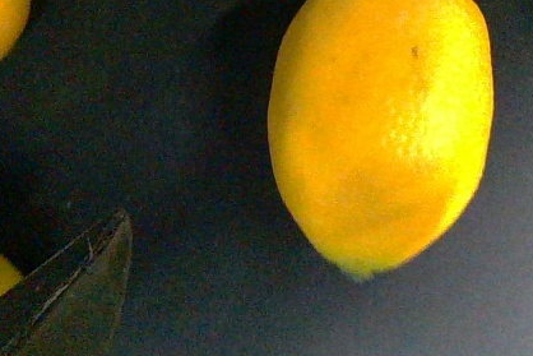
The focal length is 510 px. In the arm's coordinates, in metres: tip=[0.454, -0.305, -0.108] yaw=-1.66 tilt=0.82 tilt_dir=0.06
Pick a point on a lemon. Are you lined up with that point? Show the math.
Lemon: pixel (380, 112)
Where the gripper would land if lowered vertically: (345, 239)
Gap right in the image ≈ 0.010 m
Gap up in the image ≈ 0.028 m
Image right, in the arm's axes = (cos(yaw), sin(yaw)) = (cos(-1.66), sin(-1.66)) = (-0.089, -0.996)
Image up, in the arm's axes = (-sin(yaw), cos(yaw)) = (0.996, -0.089)
Move = gap right * image right + gap up * image up = 0.010 * (-0.089, -0.996) + 0.028 * (0.996, -0.089) = (0.027, -0.012) m
Target = tip + move = (0.454, -0.305) + (0.027, -0.012) = (0.481, -0.317) m
Length of the move = sqrt(0.027^2 + (-0.012)^2) = 0.030 m
Lined up (within 0.02 m)? 0.030 >= 0.02, so no
